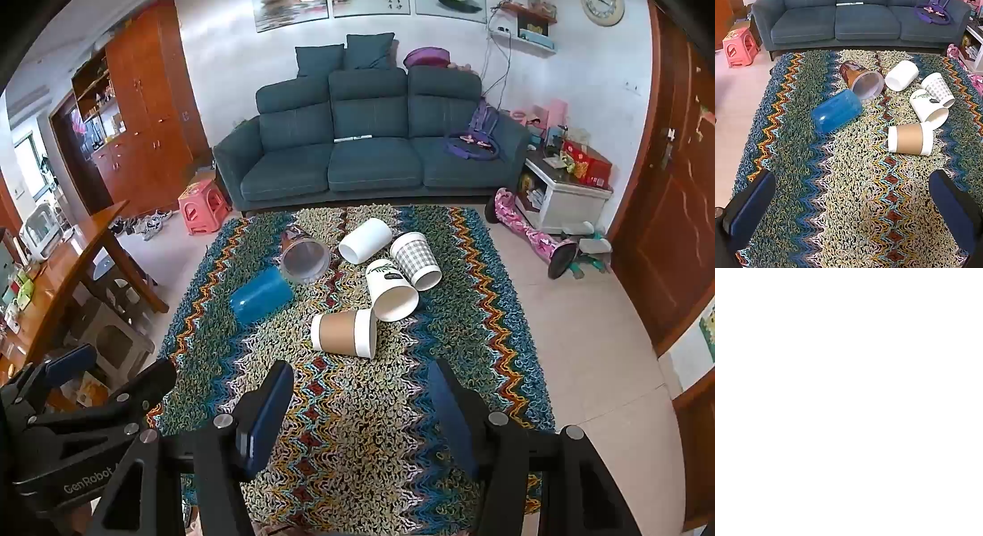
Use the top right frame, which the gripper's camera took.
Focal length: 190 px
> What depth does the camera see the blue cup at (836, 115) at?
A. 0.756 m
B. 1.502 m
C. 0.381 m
C. 0.381 m
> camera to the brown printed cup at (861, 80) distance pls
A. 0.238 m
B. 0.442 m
B. 0.442 m
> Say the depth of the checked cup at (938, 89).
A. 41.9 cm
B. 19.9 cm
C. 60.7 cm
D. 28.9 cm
A. 41.9 cm
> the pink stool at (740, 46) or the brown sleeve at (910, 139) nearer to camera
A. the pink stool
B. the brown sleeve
B. the brown sleeve
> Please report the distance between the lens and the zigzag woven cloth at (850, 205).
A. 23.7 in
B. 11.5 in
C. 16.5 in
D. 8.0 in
B. 11.5 in
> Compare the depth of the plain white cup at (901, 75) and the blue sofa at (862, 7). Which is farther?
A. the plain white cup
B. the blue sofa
B. the blue sofa
